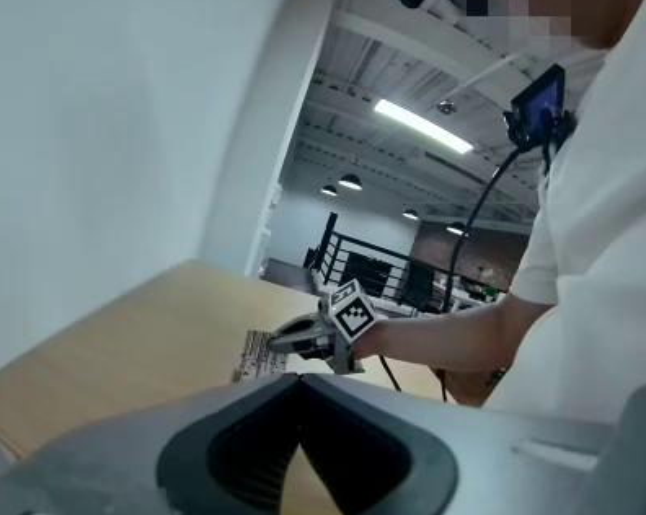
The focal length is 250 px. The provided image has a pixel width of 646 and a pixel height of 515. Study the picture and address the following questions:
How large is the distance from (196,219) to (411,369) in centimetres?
97.9

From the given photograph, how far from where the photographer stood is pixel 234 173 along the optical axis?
1155mm

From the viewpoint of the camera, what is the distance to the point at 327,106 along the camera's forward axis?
9.349 ft

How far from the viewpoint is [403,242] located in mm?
3972

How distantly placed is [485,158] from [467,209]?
0.986 metres

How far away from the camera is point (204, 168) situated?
85.3 cm

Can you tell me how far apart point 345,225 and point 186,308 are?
3.321 m

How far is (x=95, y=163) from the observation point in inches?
12.26

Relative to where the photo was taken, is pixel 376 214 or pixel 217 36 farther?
pixel 376 214

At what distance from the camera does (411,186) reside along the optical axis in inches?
151.83

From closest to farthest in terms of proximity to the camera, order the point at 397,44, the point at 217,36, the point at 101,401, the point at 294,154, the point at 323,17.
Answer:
the point at 101,401, the point at 217,36, the point at 323,17, the point at 397,44, the point at 294,154

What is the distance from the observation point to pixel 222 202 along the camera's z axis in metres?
1.168

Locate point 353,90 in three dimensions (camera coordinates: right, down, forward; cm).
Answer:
(41.2, -200.3, 262.3)

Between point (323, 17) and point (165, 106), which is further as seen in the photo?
point (323, 17)

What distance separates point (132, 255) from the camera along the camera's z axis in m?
0.526

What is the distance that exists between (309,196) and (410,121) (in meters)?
1.894

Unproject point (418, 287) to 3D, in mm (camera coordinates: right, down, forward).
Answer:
(1180, 375, 3004)

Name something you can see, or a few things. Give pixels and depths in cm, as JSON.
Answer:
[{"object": "card", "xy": [255, 356], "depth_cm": 41.5}]
